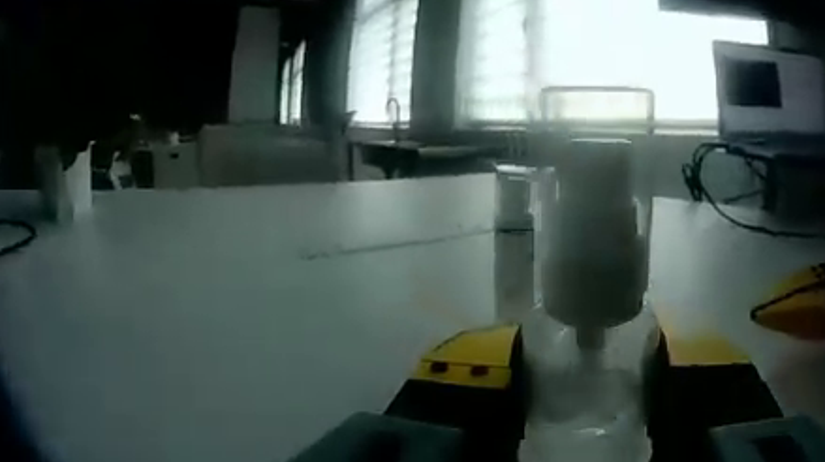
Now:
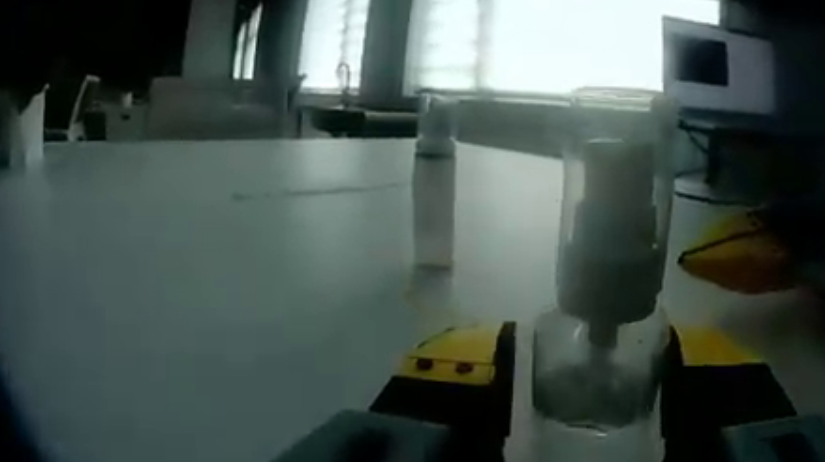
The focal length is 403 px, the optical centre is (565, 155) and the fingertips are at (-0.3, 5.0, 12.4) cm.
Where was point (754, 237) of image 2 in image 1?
[819, 289]
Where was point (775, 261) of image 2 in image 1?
out of view
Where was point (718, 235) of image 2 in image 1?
[788, 288]
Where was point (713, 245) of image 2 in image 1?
[783, 298]
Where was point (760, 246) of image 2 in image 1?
[824, 297]
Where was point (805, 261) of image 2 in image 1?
out of view
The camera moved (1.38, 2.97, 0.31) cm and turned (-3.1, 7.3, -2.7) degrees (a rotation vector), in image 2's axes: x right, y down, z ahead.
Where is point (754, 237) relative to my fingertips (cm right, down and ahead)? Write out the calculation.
Match in image 1: (819, 289)
Lens distortion: too large to triangulate
Depth by eye ≈ 20.5 cm
Right of the camera ≈ 10.6 cm
Down from the camera ≈ 4.6 cm
Offset = (right, down, depth) - fingertips = (10.6, 4.6, 20.5) - (-0.3, 5.0, 12.4) = (10.9, -0.4, 8.1) cm
Between the fingers? no
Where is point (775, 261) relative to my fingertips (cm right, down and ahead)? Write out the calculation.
Match in image 1: out of view, so can't triangulate
Depth by eye ≈ 18.3 cm
Right of the camera ≈ 10.9 cm
Down from the camera ≈ 5.5 cm
Offset = (right, down, depth) - fingertips = (10.9, 5.5, 18.3) - (-0.3, 5.0, 12.4) = (11.2, 0.5, 5.9) cm
Between the fingers? no
